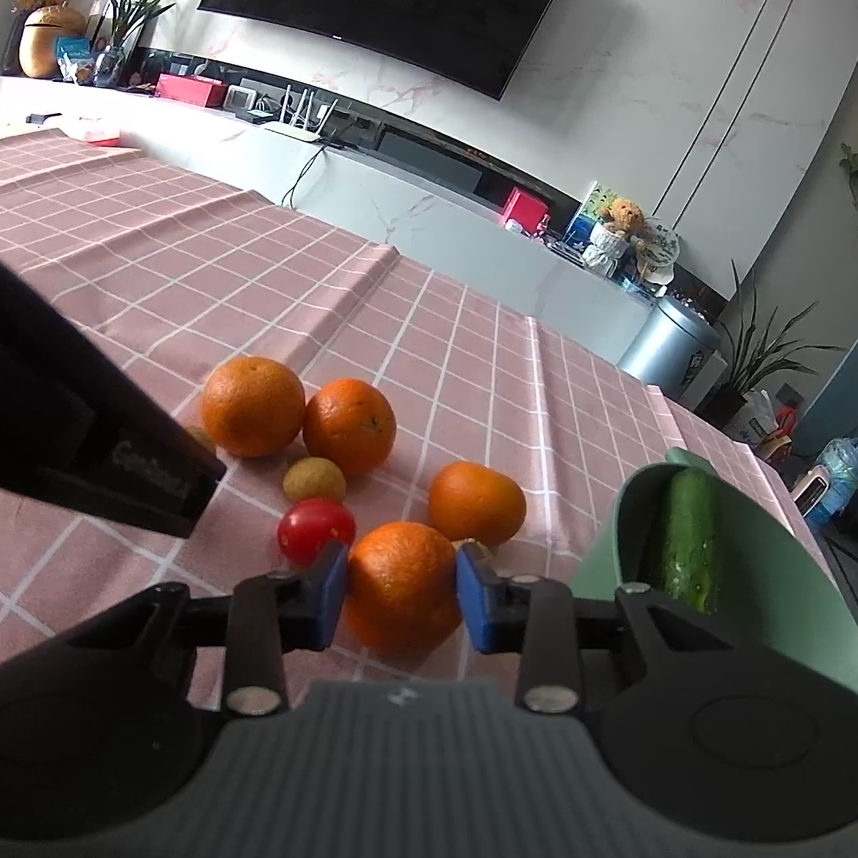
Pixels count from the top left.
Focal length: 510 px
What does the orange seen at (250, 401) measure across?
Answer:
About 4.5 cm.
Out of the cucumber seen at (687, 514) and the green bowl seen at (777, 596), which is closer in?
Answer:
The cucumber.
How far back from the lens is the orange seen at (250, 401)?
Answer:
About 19.8 cm.
